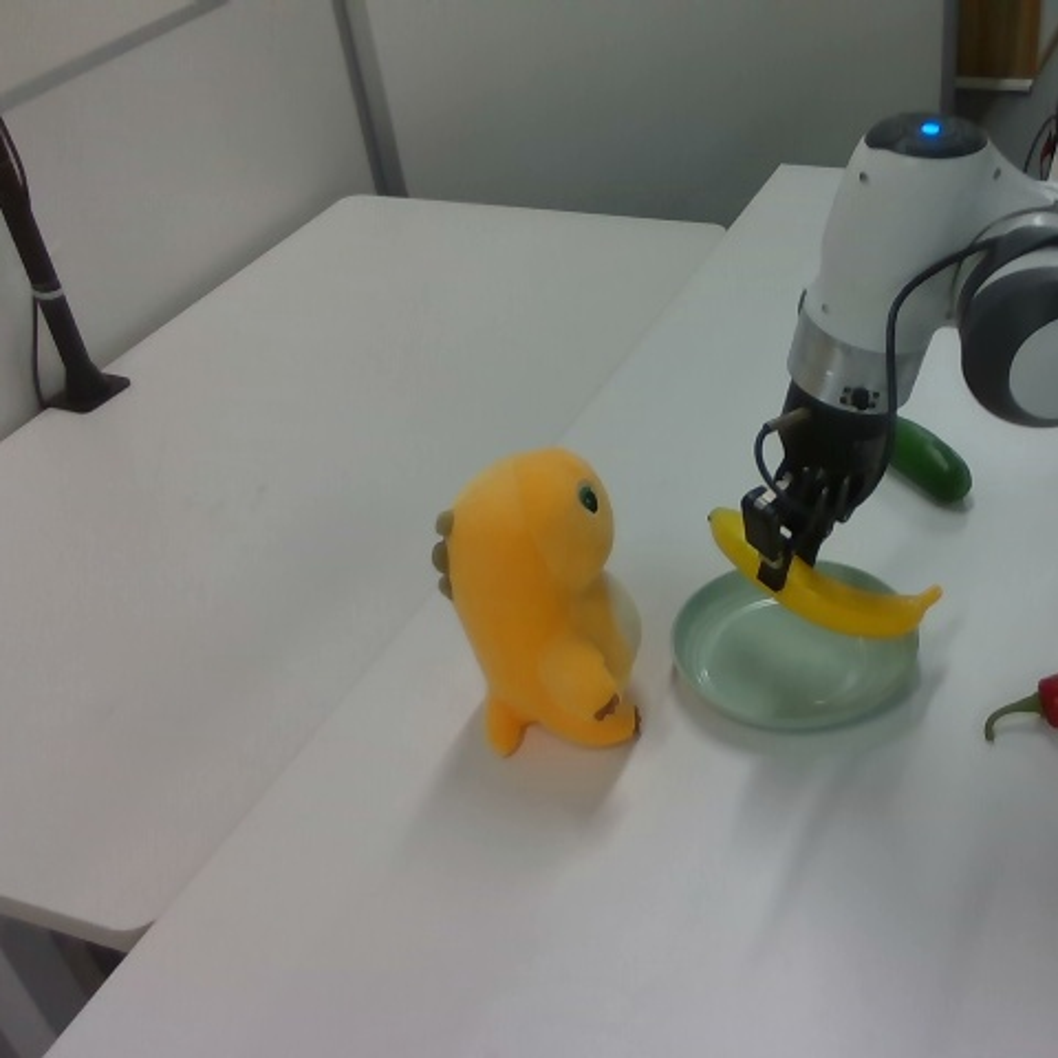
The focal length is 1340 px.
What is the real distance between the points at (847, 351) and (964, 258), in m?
0.091
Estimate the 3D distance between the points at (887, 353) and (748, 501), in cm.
14.8
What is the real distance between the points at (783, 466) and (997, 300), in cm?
21.6
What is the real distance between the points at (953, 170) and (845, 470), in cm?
22.2
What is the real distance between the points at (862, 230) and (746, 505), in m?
0.215
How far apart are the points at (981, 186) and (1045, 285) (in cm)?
8.8
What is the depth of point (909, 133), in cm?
79.7
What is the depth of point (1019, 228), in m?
0.810
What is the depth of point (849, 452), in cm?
90.7
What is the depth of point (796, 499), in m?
0.940
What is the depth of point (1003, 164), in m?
0.810
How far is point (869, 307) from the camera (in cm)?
83.5
